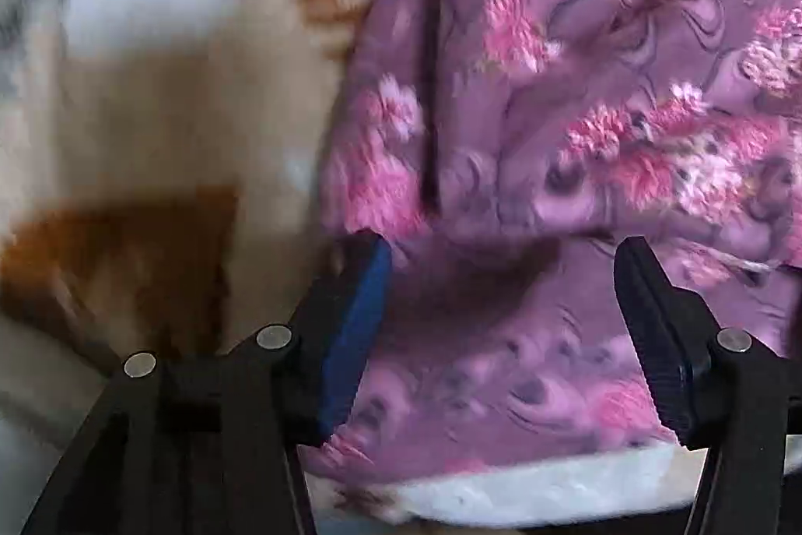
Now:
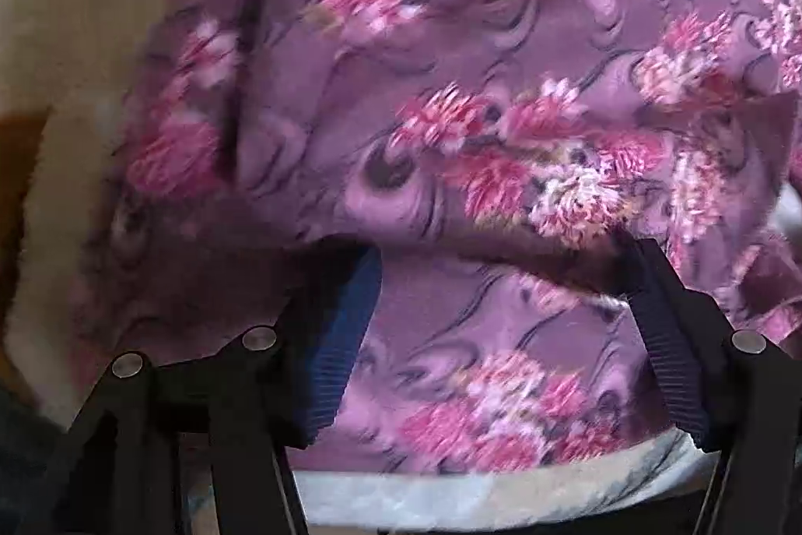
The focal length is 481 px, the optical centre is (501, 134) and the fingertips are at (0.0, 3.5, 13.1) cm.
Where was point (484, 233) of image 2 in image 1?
[647, 219]
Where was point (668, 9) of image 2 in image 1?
[755, 6]
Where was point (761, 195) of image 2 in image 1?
out of view
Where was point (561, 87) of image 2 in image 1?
[687, 90]
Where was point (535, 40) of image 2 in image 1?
[660, 54]
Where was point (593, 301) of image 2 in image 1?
[742, 268]
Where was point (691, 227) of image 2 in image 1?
out of view
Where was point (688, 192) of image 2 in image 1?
out of view
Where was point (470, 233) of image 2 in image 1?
[636, 220]
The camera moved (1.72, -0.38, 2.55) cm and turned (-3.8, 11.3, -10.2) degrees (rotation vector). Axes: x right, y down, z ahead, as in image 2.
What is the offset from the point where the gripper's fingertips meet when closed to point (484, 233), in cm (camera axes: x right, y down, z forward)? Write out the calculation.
Match in image 1: (647, 219)
Lens distortion: too large to triangulate
Depth ≈ 12.6 cm
Right of the camera = (x − centre x) × depth ÷ focal length = (484 − 501) × 12.6 ÷ 481 = -0.4 cm
Down from the camera = (y − centre y) × depth ÷ focal length = (233 − 134) × 12.6 ÷ 481 = 2.6 cm
Offset = (right, down, depth) − fingertips = (-0.4, 2.6, 12.6) − (0.0, 3.5, 13.1) = (-0.4, -0.9, -0.5) cm
Would the fingertips close on that exact spot? yes
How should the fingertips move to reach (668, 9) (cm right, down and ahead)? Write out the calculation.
Match in image 1: (755, 6)
Lens distortion: too large to triangulate
Depth ≈ 14.7 cm
Right of the camera ≈ 5.5 cm
Down from the camera ≈ -4.1 cm
Offset = (right, down, depth) − fingertips = (5.5, -4.1, 14.7) − (0.0, 3.5, 13.1) = (5.5, -7.6, 1.6) cm
Would the fingertips close on that exact spot? no
